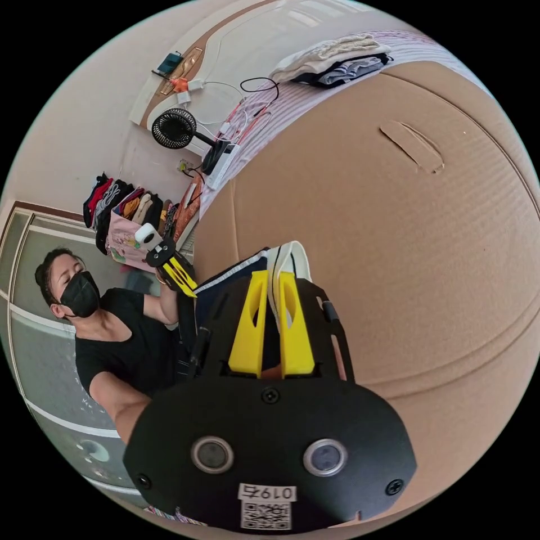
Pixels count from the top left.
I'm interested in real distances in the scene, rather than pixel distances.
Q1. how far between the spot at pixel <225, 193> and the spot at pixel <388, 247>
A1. 0.809 metres

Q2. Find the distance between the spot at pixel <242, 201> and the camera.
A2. 0.627 metres

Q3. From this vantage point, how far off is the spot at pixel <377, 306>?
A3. 0.259 metres

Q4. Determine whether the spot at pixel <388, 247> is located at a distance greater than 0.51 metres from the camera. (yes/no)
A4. no

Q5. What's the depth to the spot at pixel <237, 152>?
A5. 0.850 metres

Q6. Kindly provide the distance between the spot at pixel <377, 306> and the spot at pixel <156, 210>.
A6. 2.939 metres

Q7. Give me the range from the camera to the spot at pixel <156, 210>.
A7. 2.014 metres

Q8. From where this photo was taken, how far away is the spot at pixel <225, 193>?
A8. 0.770 metres

